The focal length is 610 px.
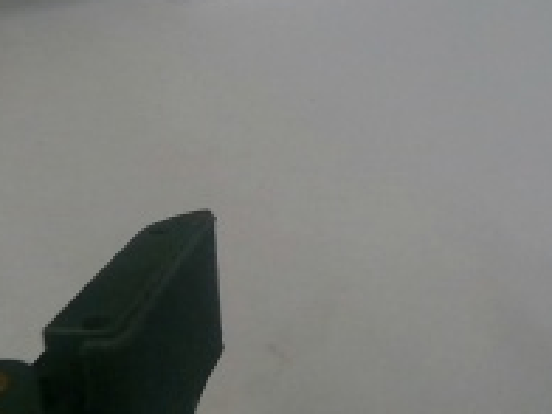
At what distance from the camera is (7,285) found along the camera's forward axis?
0.21 metres

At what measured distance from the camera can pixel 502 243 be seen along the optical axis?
0.20 meters

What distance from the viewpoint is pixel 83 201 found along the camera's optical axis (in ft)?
0.79

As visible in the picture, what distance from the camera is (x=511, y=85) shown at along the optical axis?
26.7 cm

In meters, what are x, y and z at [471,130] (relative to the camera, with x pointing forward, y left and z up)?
(0.247, -0.081, 0.032)

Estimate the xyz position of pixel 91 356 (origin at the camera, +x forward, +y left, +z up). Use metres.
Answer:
(0.067, 0.019, -0.016)

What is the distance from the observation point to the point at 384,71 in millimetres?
285

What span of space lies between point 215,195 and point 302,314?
65 mm

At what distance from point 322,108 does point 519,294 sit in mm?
123

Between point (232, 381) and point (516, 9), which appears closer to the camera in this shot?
point (232, 381)

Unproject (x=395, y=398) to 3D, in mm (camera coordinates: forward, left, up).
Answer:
(166, -33, -53)

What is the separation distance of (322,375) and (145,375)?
0.11 metres

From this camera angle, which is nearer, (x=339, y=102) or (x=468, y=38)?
(x=339, y=102)

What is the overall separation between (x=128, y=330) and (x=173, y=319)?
0.01 meters

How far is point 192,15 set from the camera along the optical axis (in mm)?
343

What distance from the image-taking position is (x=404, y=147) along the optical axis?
0.799ft

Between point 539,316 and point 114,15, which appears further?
point 114,15

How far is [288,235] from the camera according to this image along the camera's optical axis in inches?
8.47

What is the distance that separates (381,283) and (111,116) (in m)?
0.15

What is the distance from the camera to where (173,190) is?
23.9 centimetres

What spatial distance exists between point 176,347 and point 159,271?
1.0 cm

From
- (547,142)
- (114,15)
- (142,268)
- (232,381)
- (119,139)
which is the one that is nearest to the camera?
(142,268)

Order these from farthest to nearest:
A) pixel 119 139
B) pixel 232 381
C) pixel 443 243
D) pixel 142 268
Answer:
pixel 119 139 → pixel 443 243 → pixel 232 381 → pixel 142 268
